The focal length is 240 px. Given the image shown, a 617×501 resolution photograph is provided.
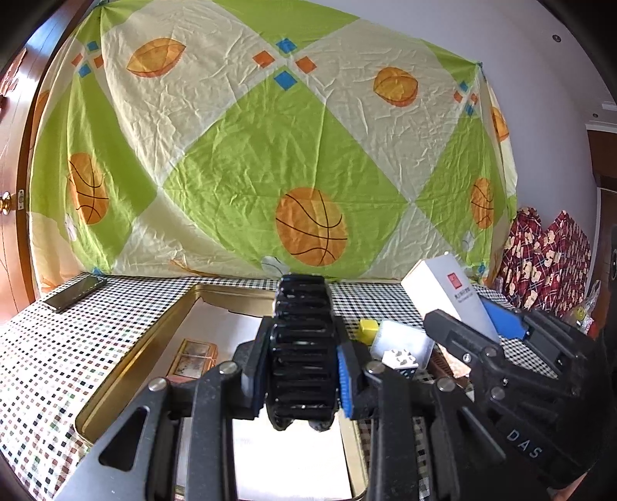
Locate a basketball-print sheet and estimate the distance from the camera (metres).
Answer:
(269, 153), 0.409 metres

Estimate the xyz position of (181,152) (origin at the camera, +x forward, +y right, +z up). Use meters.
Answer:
(0.370, -0.227, 0.211)

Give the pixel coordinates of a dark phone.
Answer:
(75,292)

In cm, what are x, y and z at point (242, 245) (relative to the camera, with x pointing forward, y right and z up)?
(46.3, -11.8, 3.6)

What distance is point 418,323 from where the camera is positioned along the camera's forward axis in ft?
1.25

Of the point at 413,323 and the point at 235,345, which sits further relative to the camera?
the point at 413,323

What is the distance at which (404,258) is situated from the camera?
53.9 cm

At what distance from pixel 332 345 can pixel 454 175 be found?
64.0 centimetres

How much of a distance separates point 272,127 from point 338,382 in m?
0.44

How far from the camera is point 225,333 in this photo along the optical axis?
0.964ft

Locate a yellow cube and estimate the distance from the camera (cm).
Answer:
(368, 329), 30.9 cm

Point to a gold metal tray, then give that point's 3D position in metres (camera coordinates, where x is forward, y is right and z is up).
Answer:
(115,378), at (0.134, -0.157, -0.097)

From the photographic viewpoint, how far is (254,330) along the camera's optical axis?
31.3cm

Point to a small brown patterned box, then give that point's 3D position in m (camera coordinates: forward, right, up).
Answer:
[192,358], at (0.212, -0.113, -0.099)

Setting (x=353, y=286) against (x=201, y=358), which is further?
(x=353, y=286)

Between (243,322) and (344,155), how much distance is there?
1.211ft

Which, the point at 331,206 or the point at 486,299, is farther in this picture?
the point at 331,206

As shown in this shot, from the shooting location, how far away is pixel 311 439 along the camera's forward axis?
15.5 centimetres

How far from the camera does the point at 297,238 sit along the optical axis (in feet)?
1.53

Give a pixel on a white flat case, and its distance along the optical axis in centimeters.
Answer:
[405, 339], 26.7 centimeters

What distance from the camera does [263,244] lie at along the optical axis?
46.4 centimetres

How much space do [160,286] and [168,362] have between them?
0.26 m

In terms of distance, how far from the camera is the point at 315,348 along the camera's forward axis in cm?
8.9
